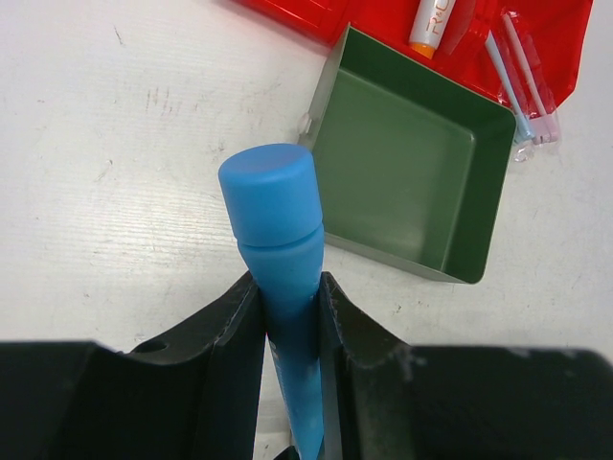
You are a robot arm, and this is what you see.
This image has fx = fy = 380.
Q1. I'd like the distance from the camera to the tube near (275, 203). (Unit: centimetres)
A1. About 10.1 centimetres from the camera.

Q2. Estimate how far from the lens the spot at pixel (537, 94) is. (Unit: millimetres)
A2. Looks like 390 millimetres.

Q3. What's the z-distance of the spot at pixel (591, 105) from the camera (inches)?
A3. 19.1 inches or so.

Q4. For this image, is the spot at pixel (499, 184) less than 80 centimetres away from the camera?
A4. yes

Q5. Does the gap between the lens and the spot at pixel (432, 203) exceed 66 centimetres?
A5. no

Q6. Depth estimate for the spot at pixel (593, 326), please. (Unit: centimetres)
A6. Approximately 45.4 centimetres.

